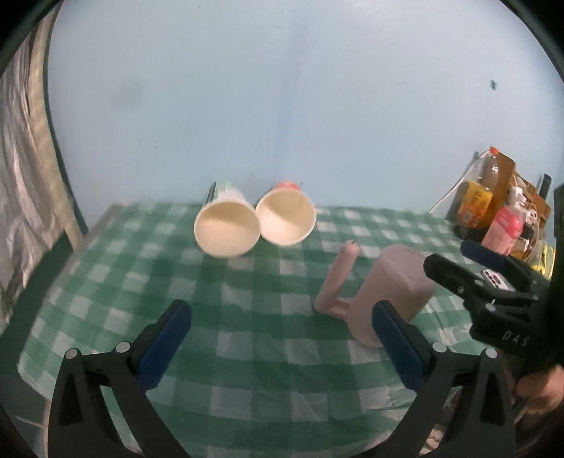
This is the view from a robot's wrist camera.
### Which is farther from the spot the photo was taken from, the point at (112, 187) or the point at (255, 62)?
The point at (112, 187).

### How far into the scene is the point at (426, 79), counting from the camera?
287mm.

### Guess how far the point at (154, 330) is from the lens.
72mm.

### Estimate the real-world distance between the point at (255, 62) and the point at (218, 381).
436mm.

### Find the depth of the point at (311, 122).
348mm.

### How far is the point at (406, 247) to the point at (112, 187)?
533mm.

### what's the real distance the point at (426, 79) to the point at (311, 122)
295mm.

